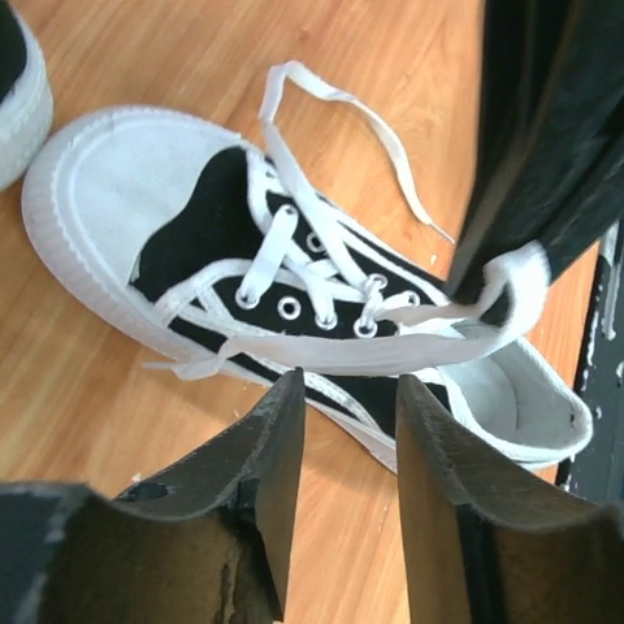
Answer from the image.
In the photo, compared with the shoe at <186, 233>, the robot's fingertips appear lower.
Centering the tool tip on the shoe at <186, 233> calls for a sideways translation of 0.061 m to the left.
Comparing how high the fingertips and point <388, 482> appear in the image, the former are higher.
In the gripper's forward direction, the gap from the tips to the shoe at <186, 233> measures 0.073 m.
